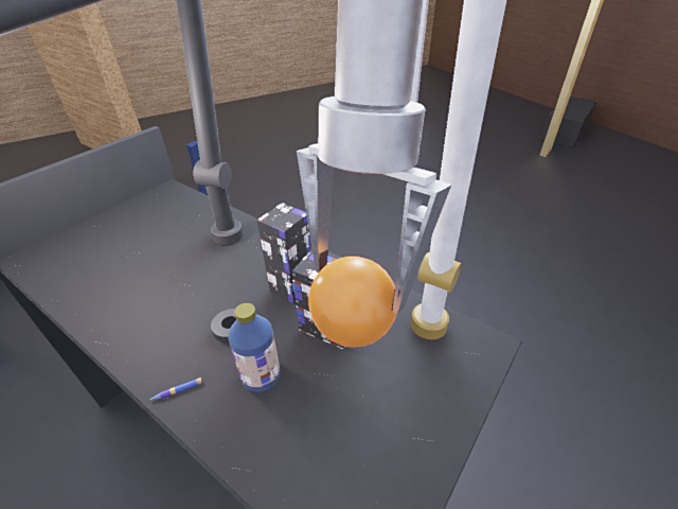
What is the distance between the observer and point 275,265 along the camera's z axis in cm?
78.5

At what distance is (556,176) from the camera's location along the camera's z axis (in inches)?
100.91

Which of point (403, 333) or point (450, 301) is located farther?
point (450, 301)

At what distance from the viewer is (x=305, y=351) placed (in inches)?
28.96

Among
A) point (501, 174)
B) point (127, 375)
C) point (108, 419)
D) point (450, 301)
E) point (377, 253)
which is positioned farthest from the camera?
point (501, 174)

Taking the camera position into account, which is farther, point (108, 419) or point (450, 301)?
point (450, 301)

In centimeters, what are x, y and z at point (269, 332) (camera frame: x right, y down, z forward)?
(-11.0, 12.3, 61.9)

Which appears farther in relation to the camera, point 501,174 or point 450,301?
point 501,174

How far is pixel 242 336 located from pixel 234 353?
0.04 m

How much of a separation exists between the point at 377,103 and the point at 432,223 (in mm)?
92

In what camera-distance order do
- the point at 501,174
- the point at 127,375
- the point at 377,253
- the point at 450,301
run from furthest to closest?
the point at 501,174 → the point at 377,253 → the point at 450,301 → the point at 127,375

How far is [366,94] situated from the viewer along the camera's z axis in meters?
0.25

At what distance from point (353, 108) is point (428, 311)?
528 millimetres

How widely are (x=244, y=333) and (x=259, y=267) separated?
1.114ft

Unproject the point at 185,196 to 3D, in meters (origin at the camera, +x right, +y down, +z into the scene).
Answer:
(-0.457, -0.173, 1.170)

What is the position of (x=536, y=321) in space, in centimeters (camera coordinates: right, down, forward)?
(82.4, 28.0, 163.3)

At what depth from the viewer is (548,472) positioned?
1.19 meters

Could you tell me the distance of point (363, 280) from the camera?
1.082 ft

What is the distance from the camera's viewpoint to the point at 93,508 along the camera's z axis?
1.13 meters

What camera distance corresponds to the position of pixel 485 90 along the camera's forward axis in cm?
44.9

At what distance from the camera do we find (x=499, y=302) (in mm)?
1718

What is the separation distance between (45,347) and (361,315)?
1.76m

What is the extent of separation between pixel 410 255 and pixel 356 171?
0.280 feet
